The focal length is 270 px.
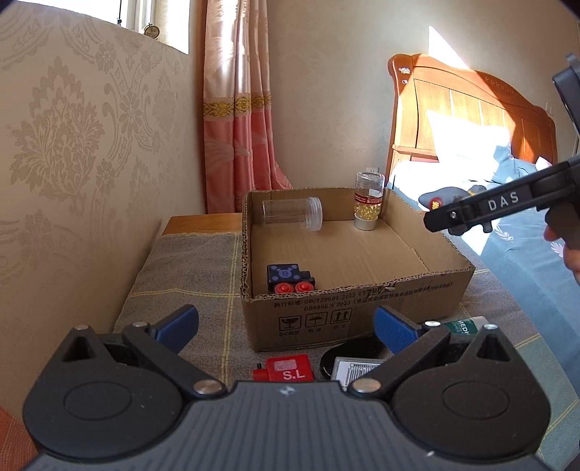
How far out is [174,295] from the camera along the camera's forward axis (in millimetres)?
306

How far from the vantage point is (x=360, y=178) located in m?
0.405

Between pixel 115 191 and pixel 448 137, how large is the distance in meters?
1.516

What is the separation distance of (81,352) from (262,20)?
1182 millimetres

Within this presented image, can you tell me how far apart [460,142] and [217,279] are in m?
1.492

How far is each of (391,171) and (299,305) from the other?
133.3 cm

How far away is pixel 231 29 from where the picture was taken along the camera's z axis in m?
0.607

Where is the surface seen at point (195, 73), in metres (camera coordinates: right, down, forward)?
(-0.279, -0.521, 0.675)

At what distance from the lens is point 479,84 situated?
115.0 centimetres

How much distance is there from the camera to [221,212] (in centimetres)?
94.9

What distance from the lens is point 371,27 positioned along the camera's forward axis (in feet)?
3.489

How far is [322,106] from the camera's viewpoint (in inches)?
51.28

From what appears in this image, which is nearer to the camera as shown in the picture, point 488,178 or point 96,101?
point 96,101

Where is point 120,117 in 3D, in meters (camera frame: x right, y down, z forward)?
(-0.230, -0.174, 0.294)

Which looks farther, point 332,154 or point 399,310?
point 332,154

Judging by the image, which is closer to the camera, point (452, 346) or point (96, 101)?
point (452, 346)

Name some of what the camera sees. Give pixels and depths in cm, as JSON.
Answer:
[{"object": "black toy block", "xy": [288, 278], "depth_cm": 28.8}, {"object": "cardboard box", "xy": [362, 300], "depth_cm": 23.6}]

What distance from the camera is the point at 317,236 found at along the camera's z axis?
16.63 inches
